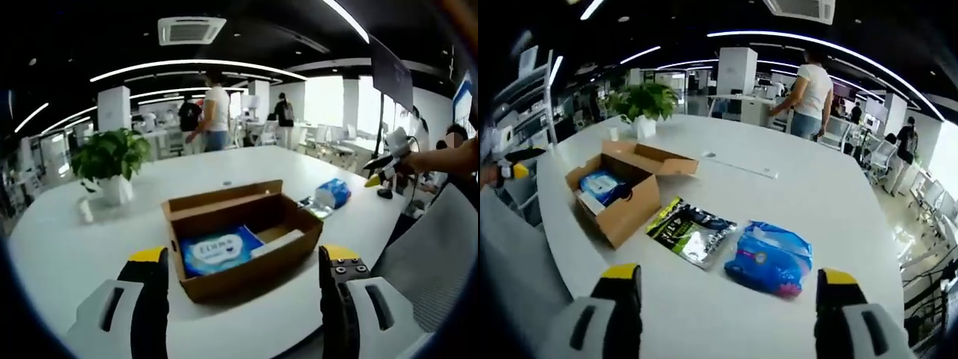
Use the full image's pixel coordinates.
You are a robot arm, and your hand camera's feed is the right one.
### I'm trying to figure out if the blue soft pack at pixel column 771, row 259 or pixel column 768, row 103 is closer to the camera. Which?
the blue soft pack at pixel column 771, row 259

### Depth estimate for pixel column 614, row 105, please. In metres, please.
0.650 metres

### Estimate the distance between the camera and pixel column 637, row 208. In metres, please.
0.295 metres

